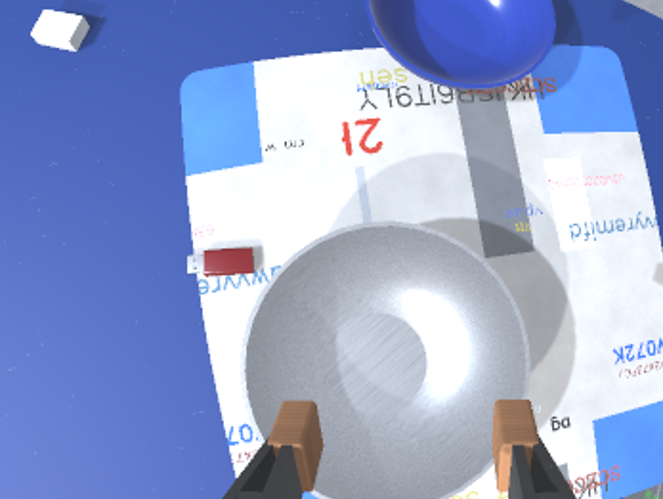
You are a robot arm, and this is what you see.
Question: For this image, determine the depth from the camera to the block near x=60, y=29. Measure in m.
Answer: 0.383 meters.

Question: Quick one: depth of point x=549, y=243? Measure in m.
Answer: 0.393 meters.

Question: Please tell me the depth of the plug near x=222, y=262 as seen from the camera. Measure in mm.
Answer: 372 millimeters.

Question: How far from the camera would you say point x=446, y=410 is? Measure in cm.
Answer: 35.9 centimeters.

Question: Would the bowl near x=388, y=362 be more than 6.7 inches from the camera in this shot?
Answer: Yes.

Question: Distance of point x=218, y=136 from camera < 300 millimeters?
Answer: No.

